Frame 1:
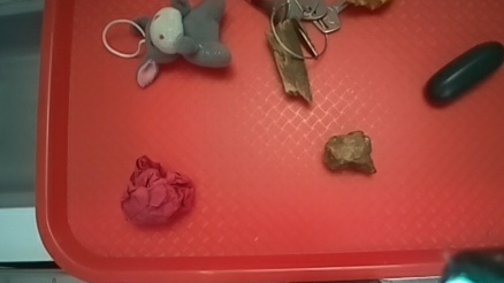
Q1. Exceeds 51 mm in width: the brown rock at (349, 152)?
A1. no

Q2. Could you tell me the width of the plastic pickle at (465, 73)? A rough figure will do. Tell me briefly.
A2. The plastic pickle at (465, 73): about 28 mm.

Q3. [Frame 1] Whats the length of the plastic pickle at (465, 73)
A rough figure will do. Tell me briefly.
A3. Roughly 78 mm.

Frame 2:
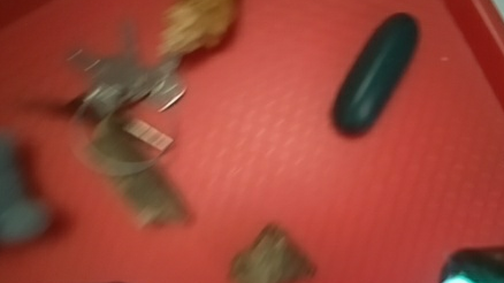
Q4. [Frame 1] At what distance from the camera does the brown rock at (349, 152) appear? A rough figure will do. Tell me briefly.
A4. 297 mm or so.

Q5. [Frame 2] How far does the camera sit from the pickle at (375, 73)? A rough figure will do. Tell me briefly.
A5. About 214 mm from the camera.

